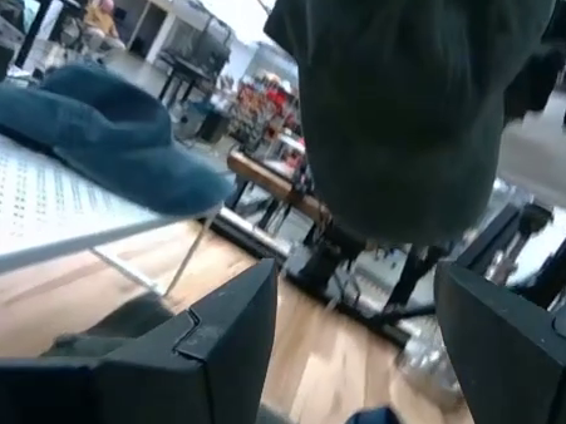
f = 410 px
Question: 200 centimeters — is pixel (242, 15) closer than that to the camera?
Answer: no

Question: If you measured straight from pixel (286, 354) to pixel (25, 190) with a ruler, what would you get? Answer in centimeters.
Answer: Best guess: 36.6 centimeters.

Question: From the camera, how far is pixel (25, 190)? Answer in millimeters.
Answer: I'd estimate 275 millimeters.

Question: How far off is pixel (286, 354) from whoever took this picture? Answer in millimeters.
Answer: That's 530 millimeters.

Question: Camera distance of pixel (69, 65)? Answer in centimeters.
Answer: I'd say 40.5 centimeters.

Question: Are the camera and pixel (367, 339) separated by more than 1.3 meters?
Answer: no

